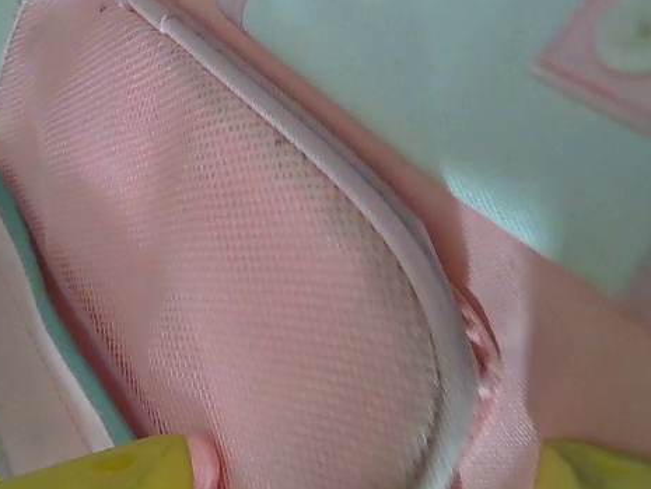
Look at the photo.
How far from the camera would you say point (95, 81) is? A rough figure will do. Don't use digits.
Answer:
Seventeen centimetres.
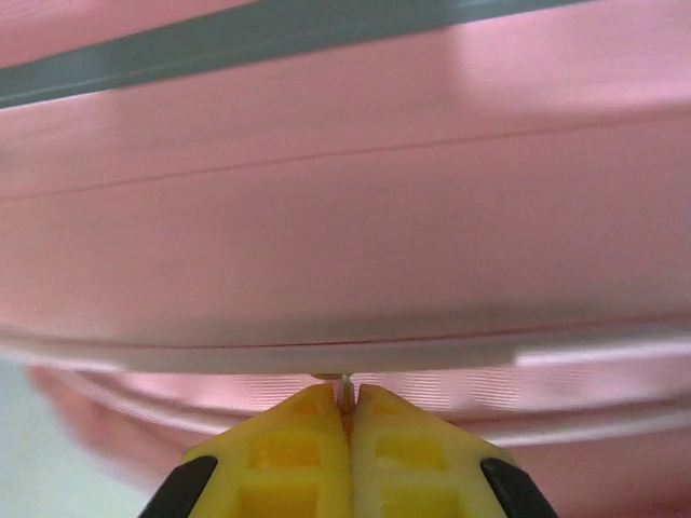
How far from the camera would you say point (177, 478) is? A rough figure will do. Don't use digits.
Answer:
Six centimetres.
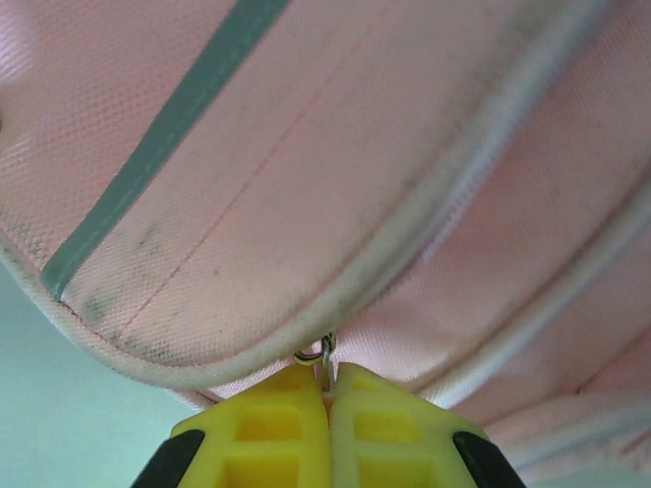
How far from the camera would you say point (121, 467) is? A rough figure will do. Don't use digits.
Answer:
Twenty-three centimetres.
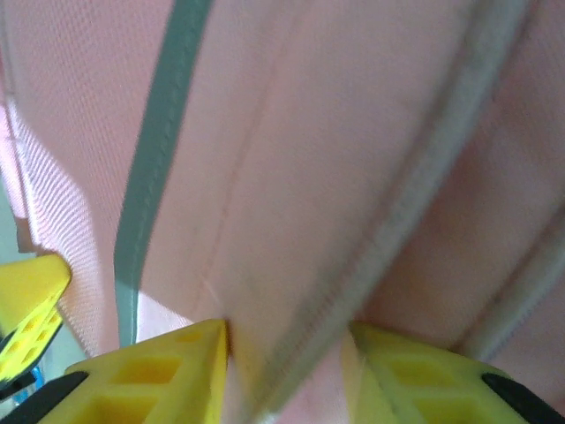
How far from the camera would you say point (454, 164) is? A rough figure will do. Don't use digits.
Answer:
Seven centimetres.
